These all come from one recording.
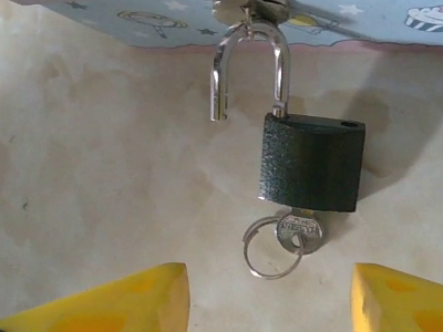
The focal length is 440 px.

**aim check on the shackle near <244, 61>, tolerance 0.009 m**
nope

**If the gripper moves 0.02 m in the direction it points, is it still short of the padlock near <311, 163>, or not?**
yep

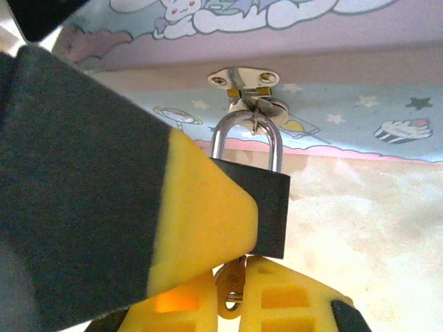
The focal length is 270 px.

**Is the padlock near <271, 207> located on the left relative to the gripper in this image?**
nope

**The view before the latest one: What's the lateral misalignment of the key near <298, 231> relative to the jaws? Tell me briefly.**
About 0.01 m right, I think.

